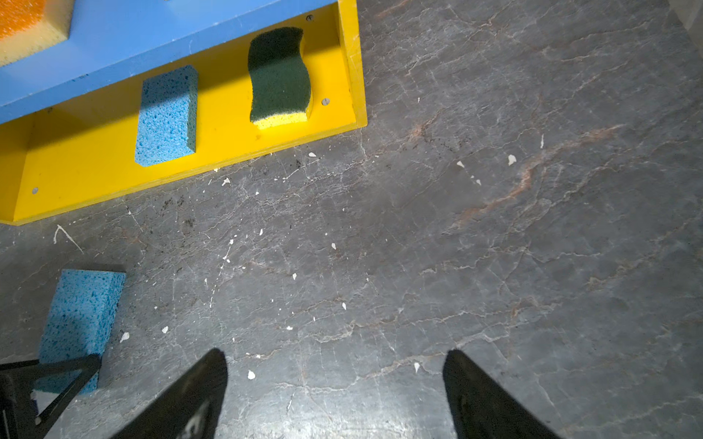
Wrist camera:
Listing them right to left as the camera sees them, which should I name first, the green sponge at (279, 75) or the light blue sponge at (169, 90)?
Answer: The green sponge
Spin the picture half a turn in its own plane. Which side of the green sponge at (279, 75) is the light blue sponge at (169, 90) on then, right or left?
Answer: Right
If someone blew on the blue board at (128, 37) from the side facing the middle of the photo, which way would it drift in the image, left or right?
Answer: Left
